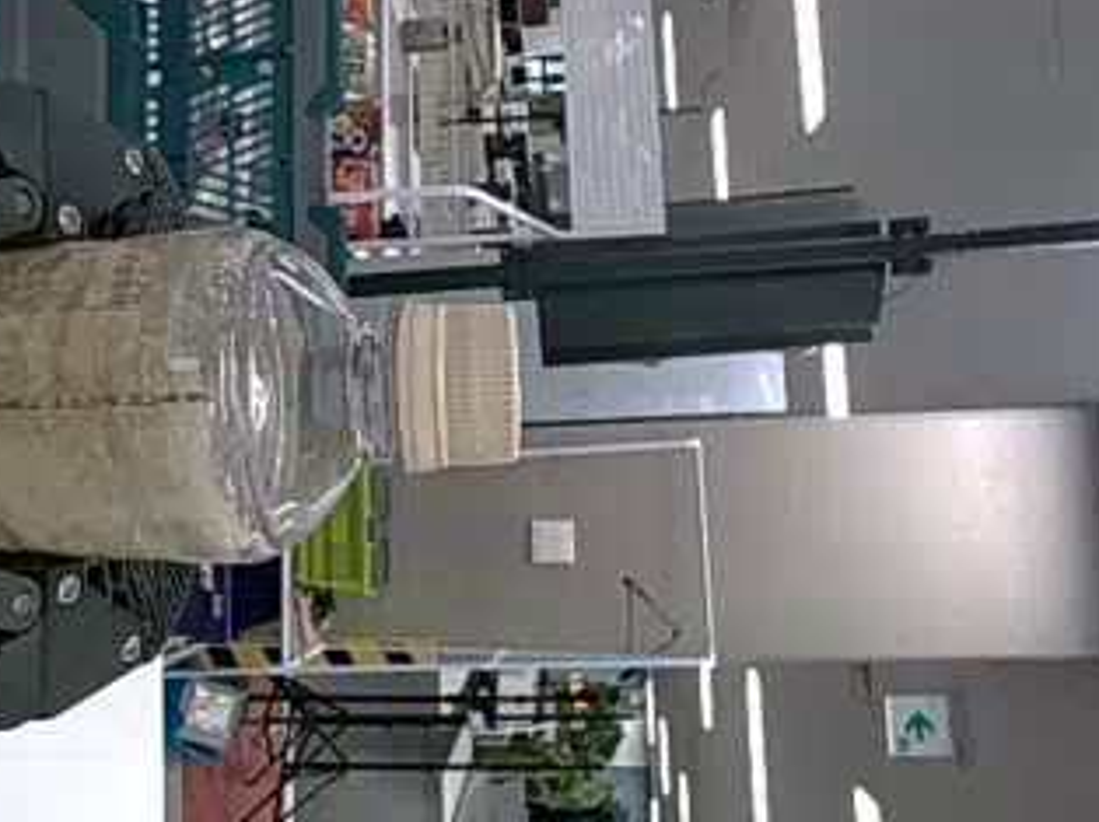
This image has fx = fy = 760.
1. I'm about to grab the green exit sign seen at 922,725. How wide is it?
around 0.24 m
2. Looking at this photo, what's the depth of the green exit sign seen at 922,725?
around 2.98 m
